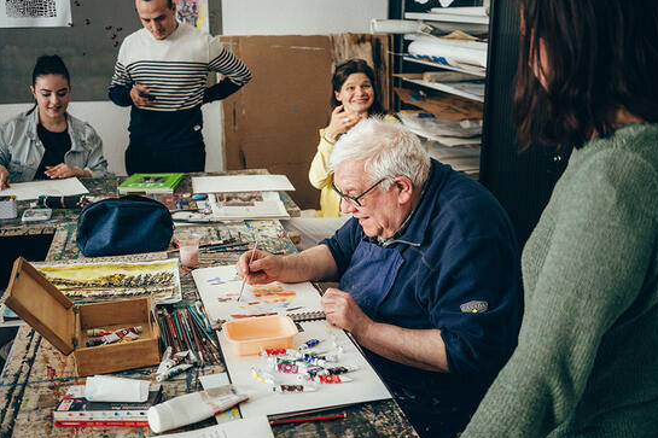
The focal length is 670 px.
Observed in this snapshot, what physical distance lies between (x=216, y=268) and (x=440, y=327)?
30.8 inches

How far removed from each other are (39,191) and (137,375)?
1771 mm

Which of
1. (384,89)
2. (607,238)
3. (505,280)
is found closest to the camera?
(607,238)

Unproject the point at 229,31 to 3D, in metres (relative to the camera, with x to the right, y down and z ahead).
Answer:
(-0.69, -1.30, 4.64)

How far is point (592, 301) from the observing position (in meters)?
0.86

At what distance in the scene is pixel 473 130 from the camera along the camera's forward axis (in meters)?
3.50

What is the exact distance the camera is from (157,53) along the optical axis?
3637 mm

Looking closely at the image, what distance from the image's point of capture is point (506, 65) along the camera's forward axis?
2944mm

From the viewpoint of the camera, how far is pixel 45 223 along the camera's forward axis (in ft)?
8.39

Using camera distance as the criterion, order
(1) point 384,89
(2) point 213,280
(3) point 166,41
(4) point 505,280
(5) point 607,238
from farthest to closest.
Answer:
(1) point 384,89
(3) point 166,41
(2) point 213,280
(4) point 505,280
(5) point 607,238

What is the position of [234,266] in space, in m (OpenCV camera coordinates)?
(-0.30, 0.15, 2.10)

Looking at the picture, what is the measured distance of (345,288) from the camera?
1.98m

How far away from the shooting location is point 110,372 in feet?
4.72

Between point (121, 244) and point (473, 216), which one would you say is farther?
point (121, 244)

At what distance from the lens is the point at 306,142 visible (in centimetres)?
490

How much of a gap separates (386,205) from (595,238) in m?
0.91

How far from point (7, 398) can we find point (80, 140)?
230 centimetres

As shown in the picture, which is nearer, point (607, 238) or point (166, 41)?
point (607, 238)

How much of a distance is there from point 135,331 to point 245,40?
3.38 metres

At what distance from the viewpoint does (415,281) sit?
5.57ft

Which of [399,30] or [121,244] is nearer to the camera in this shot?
[121,244]

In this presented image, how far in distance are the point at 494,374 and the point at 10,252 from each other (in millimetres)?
2401

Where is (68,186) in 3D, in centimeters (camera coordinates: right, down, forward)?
(-117, -15, 301)
